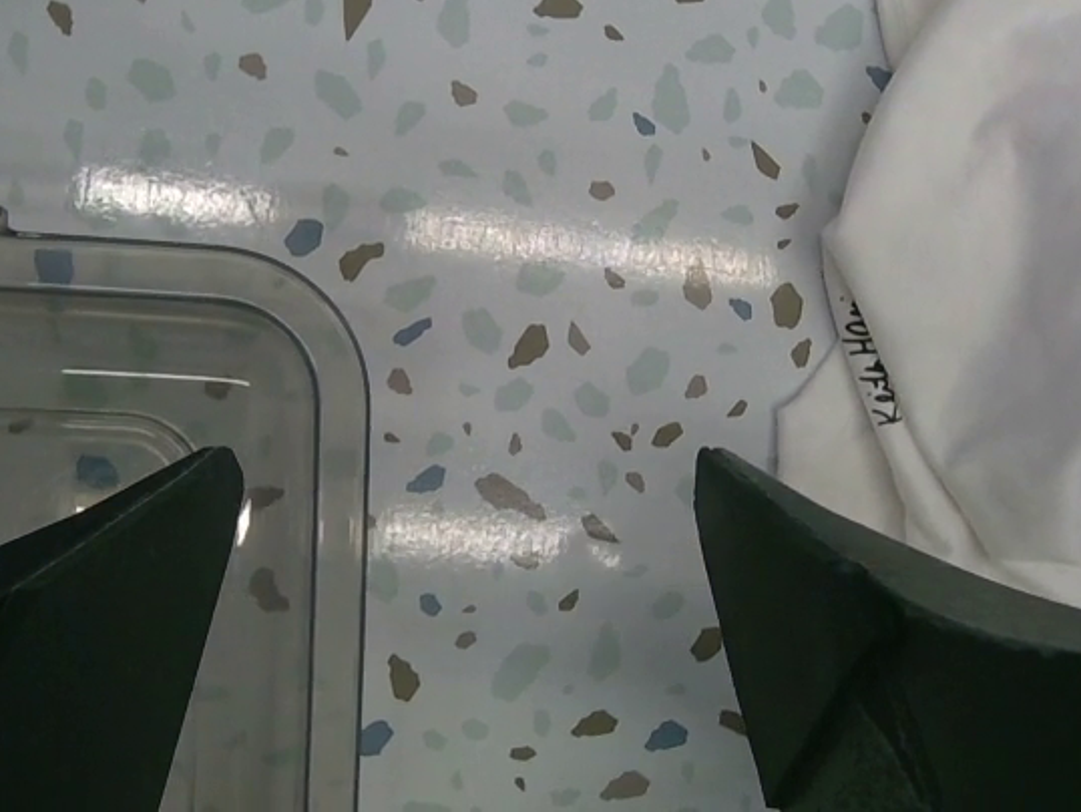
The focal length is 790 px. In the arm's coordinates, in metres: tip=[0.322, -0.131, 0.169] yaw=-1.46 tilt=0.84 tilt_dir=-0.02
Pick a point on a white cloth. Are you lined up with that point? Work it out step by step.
White cloth: pixel (983, 238)
Spot straight below the gripper: (419, 396)
Offset right in the picture ≈ 0.216 m
Offset up in the picture ≈ 0.063 m
Picture right, in the arm's axes = (cos(yaw), sin(yaw)) = (cos(-1.46), sin(-1.46)) = (0.111, -0.994)
Picture up, in the arm's axes = (-sin(yaw), cos(yaw)) = (0.994, 0.111)
Move = offset right × picture right + offset up × picture up = 0.216 × (0.111, -0.994) + 0.063 × (0.994, 0.111) = (0.087, -0.208) m
New position = tip + move = (0.322, -0.131) + (0.087, -0.208) = (0.409, -0.339) m
Distance to move = √(0.087² + (-0.208)²) = 0.225 m
Lined up (within 0.02 m)? 0.225 ≥ 0.02, so no
